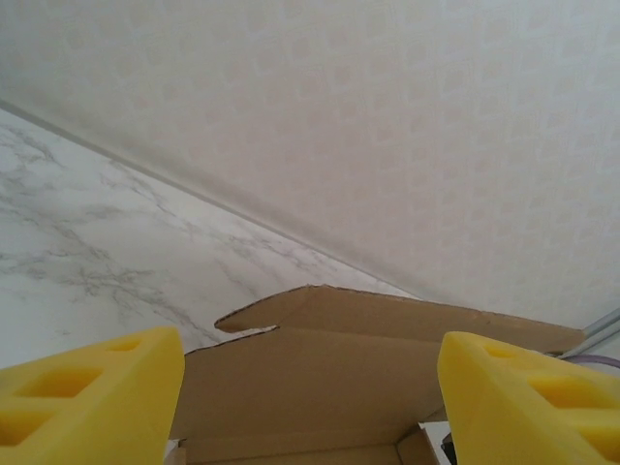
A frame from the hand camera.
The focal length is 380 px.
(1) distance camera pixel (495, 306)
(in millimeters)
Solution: Approx. 780 millimeters.
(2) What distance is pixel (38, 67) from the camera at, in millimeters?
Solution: Approx. 506 millimeters.
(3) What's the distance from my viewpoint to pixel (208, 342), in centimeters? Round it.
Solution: Approx. 42 centimeters.
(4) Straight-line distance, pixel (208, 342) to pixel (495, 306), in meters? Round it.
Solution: Approx. 0.61 meters.
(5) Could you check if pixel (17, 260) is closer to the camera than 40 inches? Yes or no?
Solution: Yes.
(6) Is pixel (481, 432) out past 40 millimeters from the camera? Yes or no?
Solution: Yes.
